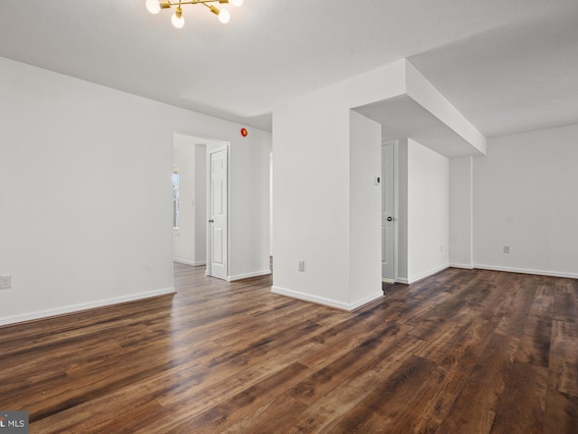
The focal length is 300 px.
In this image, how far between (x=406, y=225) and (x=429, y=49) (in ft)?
8.51

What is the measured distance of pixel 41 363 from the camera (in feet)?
6.89

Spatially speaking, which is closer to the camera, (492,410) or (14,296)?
(492,410)

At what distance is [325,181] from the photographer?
11.6 ft

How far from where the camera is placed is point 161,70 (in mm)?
3061

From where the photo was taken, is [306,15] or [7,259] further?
[7,259]

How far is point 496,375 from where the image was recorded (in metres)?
2.01

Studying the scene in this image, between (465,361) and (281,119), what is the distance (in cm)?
326

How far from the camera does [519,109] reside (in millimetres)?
4269

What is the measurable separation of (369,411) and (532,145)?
5.91m

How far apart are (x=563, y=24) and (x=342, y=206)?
2.28 m

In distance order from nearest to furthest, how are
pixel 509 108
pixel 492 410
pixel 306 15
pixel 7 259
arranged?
pixel 492 410 < pixel 306 15 < pixel 7 259 < pixel 509 108

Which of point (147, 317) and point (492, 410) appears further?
point (147, 317)

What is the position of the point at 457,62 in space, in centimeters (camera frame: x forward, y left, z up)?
(294, -162, 149)

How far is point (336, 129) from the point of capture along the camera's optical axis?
11.2 ft

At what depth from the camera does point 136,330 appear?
2.70 metres

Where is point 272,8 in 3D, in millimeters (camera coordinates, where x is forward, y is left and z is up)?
(2129, 121, 1473)

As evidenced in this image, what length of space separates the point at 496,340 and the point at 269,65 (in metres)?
3.20

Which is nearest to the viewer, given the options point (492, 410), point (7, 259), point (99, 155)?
point (492, 410)

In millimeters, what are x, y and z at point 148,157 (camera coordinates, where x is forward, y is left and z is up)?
(3808, 1802, 760)

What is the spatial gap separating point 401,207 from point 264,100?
8.58 feet

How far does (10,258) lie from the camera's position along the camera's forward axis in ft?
9.29

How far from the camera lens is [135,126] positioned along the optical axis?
12.2 feet
